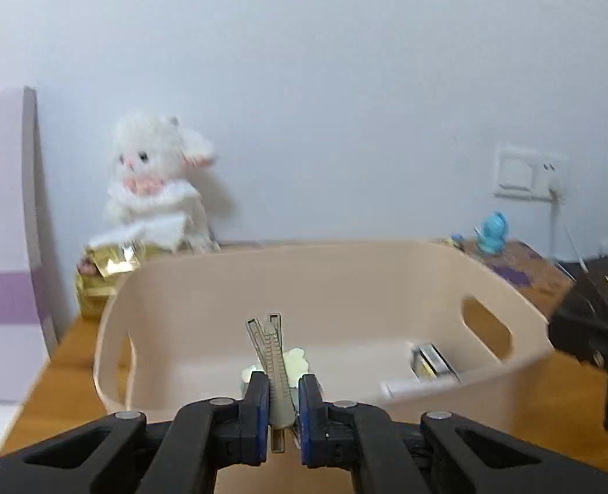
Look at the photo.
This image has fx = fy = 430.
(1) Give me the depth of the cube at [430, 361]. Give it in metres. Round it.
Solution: 0.37 metres
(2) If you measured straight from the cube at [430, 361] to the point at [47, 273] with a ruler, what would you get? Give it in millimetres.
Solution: 645 millimetres
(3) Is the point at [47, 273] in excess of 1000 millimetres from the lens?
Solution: No
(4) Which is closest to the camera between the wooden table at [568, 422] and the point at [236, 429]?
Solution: The point at [236, 429]
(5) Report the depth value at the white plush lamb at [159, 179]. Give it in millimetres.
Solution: 545 millimetres
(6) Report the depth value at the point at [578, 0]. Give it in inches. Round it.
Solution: 24 inches
